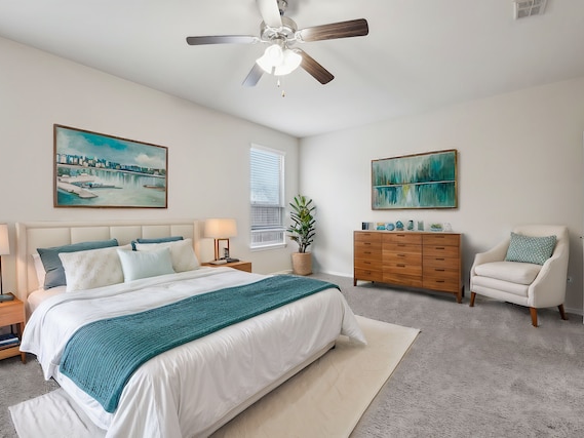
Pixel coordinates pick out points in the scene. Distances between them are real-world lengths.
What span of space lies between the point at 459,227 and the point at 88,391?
4644mm

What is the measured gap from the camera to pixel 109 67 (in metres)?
3.16

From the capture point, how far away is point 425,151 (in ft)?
15.4

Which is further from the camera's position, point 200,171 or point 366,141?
point 366,141

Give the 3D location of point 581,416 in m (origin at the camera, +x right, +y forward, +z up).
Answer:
(1.70, 1.76, -1.16)

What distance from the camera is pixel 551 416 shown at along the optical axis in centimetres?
177

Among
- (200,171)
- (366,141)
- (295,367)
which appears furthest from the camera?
(366,141)

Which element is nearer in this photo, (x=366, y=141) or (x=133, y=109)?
(x=133, y=109)

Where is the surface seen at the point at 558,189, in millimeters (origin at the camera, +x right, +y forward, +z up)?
(3309, 3719, 369)

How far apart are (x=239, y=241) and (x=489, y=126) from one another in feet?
13.2

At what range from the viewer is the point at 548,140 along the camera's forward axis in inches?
148

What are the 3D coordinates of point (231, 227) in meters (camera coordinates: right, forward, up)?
(-0.85, 4.14, -0.12)

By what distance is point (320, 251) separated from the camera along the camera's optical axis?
5.97 metres

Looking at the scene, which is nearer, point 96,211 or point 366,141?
point 96,211

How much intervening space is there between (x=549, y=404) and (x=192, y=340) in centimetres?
222

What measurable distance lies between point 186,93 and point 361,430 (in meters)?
3.99

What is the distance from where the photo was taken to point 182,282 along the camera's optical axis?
8.95 feet

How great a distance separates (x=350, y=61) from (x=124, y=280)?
10.2 feet

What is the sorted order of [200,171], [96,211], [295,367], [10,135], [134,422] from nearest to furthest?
[134,422] → [295,367] → [10,135] → [96,211] → [200,171]

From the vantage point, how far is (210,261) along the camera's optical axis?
14.4ft

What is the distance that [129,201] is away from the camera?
11.5ft

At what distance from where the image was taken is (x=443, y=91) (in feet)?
12.7

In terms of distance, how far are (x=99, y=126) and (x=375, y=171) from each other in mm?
4072
